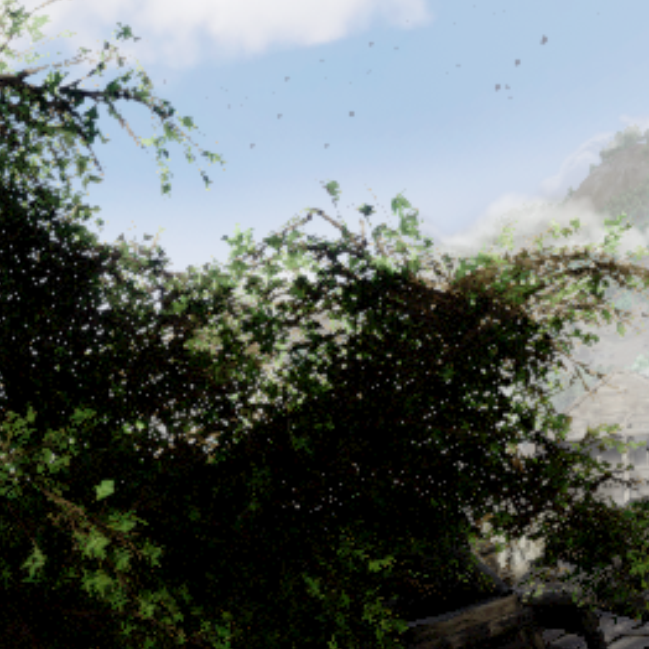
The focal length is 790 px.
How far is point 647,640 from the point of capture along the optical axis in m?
26.9

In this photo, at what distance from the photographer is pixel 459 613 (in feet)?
58.8

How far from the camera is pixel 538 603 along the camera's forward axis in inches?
747

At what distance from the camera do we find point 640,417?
5422cm

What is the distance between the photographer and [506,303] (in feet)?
17.4

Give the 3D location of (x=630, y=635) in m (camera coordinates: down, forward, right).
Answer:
(10.72, 27.48, 10.43)

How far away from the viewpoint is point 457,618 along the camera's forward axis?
702 inches

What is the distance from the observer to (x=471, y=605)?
1845 cm

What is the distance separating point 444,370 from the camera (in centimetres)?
474

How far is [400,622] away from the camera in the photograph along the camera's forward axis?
429 cm
